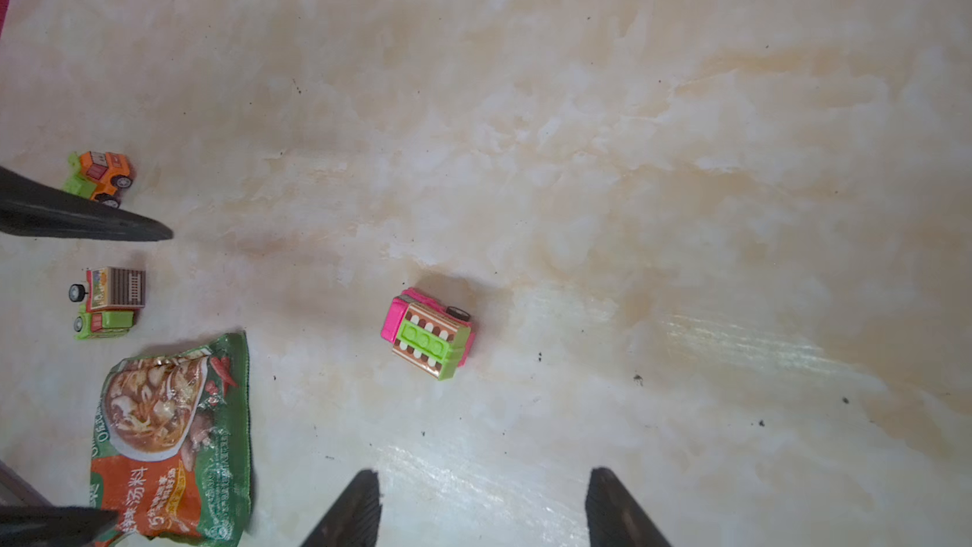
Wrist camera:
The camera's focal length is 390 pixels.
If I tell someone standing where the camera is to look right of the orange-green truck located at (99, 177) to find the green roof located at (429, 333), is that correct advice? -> yes
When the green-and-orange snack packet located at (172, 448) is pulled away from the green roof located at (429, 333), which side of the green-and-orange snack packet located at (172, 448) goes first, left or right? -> left
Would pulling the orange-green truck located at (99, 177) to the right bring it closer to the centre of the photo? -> yes
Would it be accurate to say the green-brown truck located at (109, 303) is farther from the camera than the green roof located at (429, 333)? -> yes
